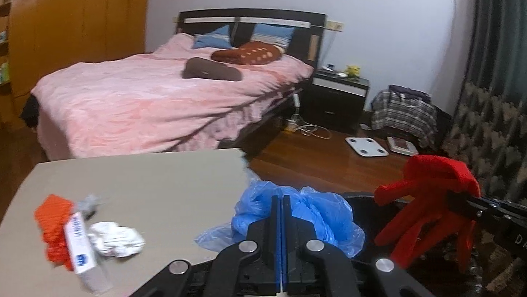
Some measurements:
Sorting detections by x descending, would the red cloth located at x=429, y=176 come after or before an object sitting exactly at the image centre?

before

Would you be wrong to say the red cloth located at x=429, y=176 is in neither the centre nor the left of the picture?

no

